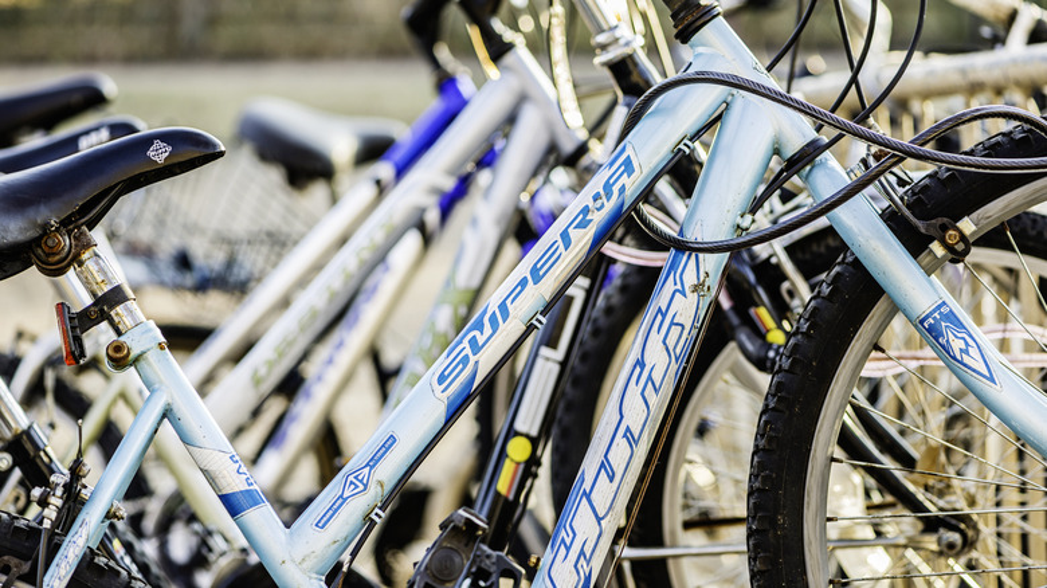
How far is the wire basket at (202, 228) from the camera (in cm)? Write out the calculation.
Opposite edges: (135, 289), (324, 198)
Physical size ≈ 24.3 cm
Apparent size = sqrt((324 - 135)^2 + (289 - 198)^2) = 210 px
Focal length ≈ 3000 px
Distance from the camera = focal length * physical size / apparent size = 3000 * 24.3 / 210 = 347.1 cm
